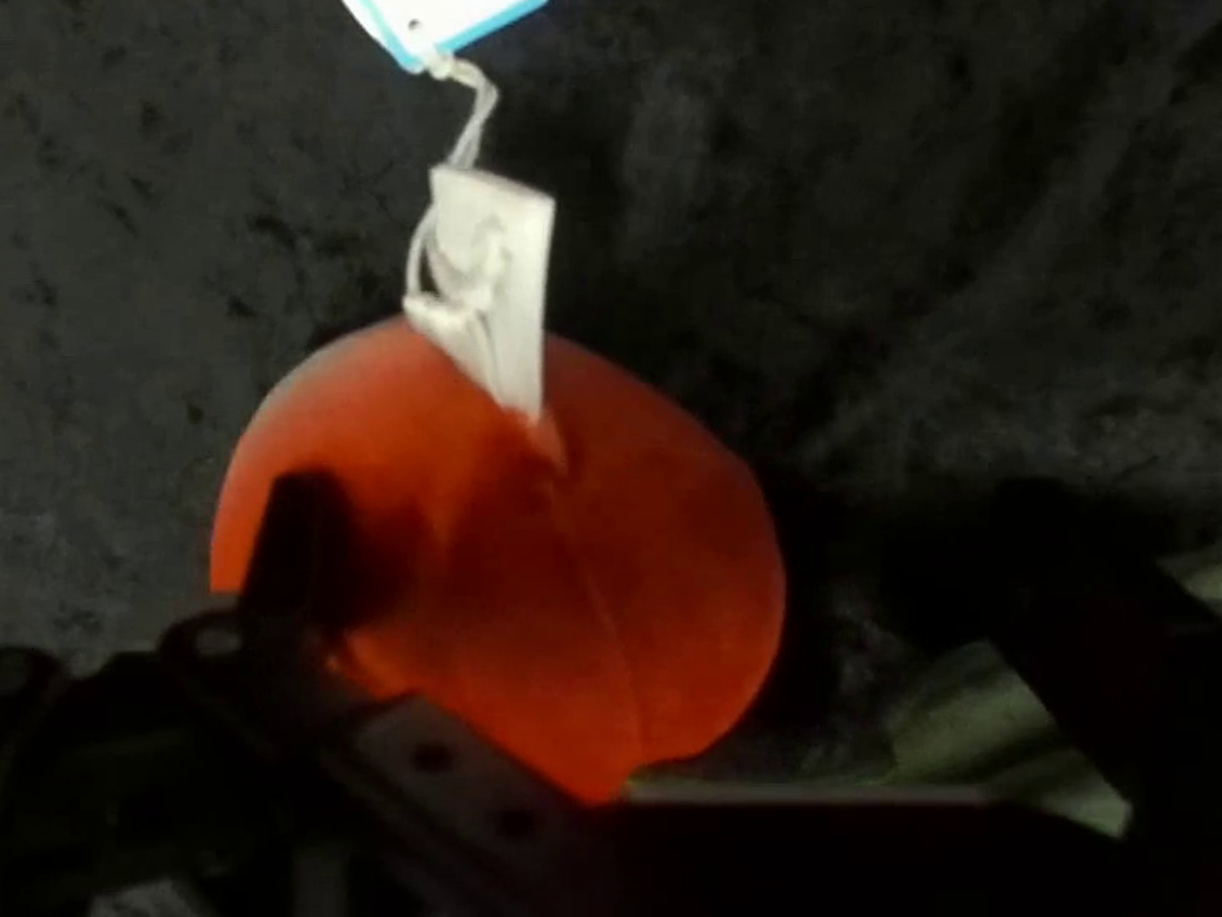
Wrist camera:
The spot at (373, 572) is 64 mm above the tabletop.
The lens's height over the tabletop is 184 mm.
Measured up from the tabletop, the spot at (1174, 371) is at 0 mm.
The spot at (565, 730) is 76 mm above the tabletop.
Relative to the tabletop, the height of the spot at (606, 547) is 61 mm.
